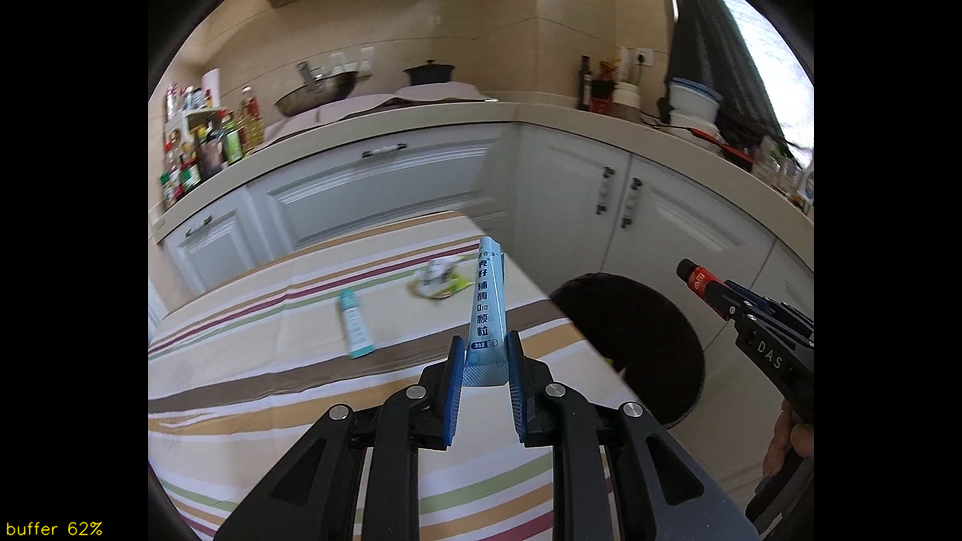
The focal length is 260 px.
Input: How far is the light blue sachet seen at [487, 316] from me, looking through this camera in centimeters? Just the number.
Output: 12.5
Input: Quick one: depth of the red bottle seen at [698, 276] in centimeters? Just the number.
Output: 16.0
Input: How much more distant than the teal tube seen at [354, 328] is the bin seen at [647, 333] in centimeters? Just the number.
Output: 16.6
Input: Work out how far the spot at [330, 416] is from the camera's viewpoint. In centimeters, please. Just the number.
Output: 6.1
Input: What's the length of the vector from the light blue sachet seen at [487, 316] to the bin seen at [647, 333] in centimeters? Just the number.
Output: 40.0
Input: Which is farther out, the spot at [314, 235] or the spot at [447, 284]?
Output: spot at [314, 235]
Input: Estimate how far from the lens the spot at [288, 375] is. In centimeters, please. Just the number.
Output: 17.8
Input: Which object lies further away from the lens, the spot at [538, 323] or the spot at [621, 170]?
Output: spot at [621, 170]
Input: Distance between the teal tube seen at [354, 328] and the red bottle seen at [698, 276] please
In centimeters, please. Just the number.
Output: 31.5
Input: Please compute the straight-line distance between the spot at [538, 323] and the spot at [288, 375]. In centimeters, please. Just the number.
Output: 25.2
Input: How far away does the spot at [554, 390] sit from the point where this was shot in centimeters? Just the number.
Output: 7.7
